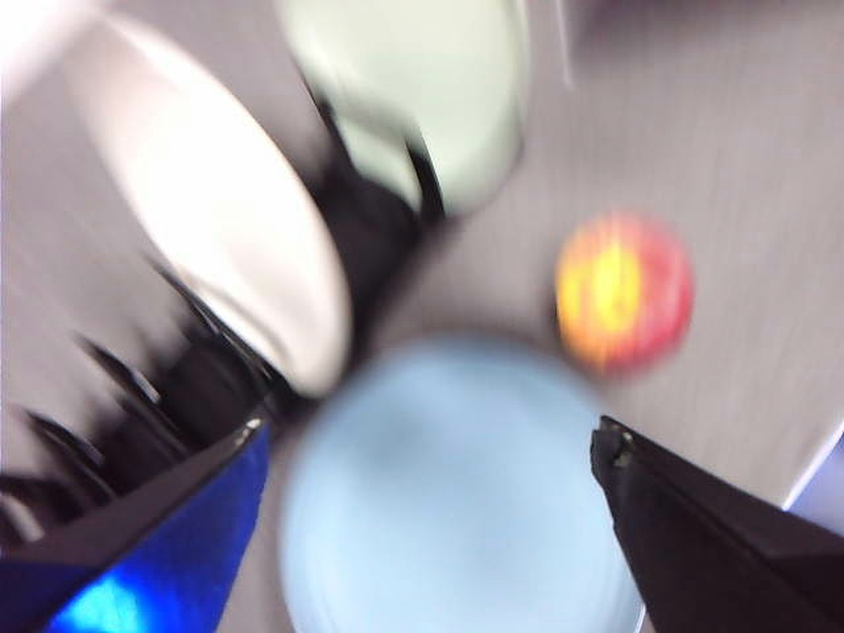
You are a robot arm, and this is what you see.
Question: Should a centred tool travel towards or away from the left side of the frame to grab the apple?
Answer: Away from.

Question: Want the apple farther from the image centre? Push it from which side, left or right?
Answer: Left.

